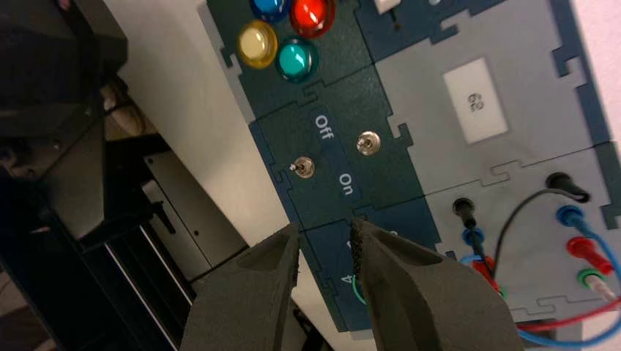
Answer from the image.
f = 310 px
For this image, determine the depth of the spot at pixel (47, 69).
[A] 48.9 cm
[B] 24.3 cm
[C] 98.7 cm
B
For this image, determine the depth of the spot at pixel (350, 288).
[A] 57.7 cm
[B] 38.7 cm
[C] 85.9 cm
[D] 26.0 cm
D
For this image, determine the depth of the spot at pixel (600, 57).
[A] 18.8 cm
[B] 83.9 cm
[C] 39.8 cm
A
For this image, determine the depth of the spot at pixel (258, 134).
[A] 39.4 cm
[B] 25.5 cm
[C] 60.8 cm
B
For this image, determine the depth of the spot at pixel (414, 296).
[A] 4.7 cm
[B] 7.6 cm
B
For this image, determine the depth of the spot at pixel (231, 33).
[A] 24.1 cm
[B] 6.0 cm
[C] 12.0 cm
A
Depth to the spot at pixel (151, 314), please.
[A] 37.5 cm
[B] 134.6 cm
[C] 71.1 cm
A
